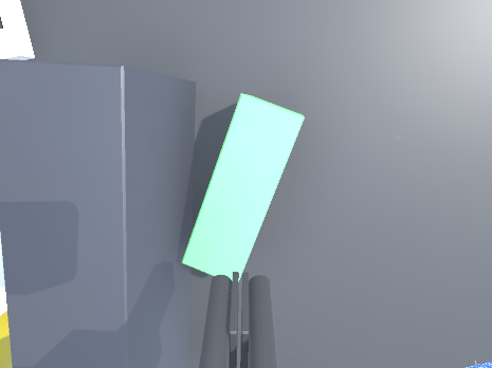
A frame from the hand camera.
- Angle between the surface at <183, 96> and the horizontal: 90 degrees
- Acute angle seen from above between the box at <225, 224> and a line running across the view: 70 degrees
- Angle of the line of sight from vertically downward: 15 degrees
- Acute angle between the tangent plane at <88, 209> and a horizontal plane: 0 degrees
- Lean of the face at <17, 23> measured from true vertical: 1 degree
